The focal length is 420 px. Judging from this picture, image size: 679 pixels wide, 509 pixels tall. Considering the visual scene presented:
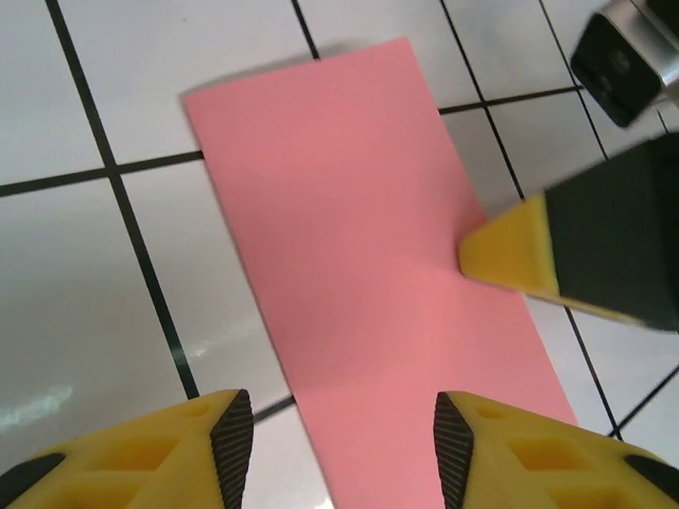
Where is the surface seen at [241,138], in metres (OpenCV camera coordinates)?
(-0.038, -0.047, 0.166)

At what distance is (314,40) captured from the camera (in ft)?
0.65

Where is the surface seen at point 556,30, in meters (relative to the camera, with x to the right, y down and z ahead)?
(0.155, -0.161, 0.295)

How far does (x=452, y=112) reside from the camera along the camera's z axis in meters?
0.23

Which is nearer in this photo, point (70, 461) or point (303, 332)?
point (70, 461)

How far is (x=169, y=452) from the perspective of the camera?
0.231 feet

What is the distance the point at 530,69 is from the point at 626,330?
176mm

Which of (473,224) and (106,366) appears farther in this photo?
(473,224)

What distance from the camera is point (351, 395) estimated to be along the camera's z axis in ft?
0.54

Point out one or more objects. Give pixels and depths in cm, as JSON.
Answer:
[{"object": "sheet", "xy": [361, 266], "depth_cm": 17.5}]

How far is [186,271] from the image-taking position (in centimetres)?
15.0

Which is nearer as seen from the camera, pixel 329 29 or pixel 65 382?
pixel 65 382

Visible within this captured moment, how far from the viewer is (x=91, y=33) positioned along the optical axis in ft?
0.50

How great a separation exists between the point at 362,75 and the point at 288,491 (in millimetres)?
171

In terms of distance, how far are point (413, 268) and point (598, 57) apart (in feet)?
0.38

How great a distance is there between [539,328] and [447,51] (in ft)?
0.53

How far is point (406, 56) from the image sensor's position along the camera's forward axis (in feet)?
0.62

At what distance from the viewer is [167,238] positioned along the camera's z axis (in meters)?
0.15
